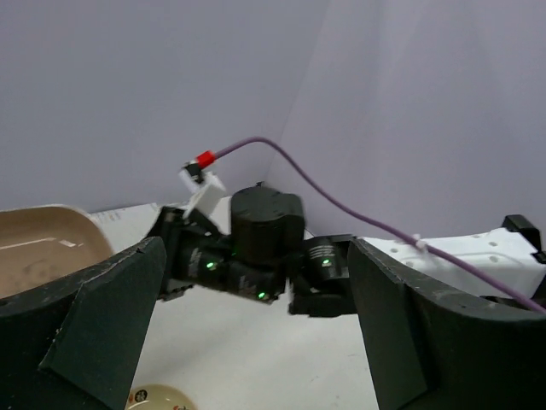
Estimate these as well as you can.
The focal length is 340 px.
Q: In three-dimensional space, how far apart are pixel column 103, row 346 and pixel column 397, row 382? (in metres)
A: I'd say 0.085 m.
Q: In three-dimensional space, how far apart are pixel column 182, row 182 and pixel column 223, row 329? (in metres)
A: I'd say 0.446 m.
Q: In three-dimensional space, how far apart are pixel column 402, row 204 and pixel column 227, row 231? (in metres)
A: I'd say 0.458 m.
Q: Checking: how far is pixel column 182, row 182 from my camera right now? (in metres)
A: Depth: 0.934 m.
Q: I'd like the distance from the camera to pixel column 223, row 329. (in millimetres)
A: The camera is 647 mm from pixel column 223, row 329.
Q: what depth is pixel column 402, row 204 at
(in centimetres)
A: 85.3 cm.
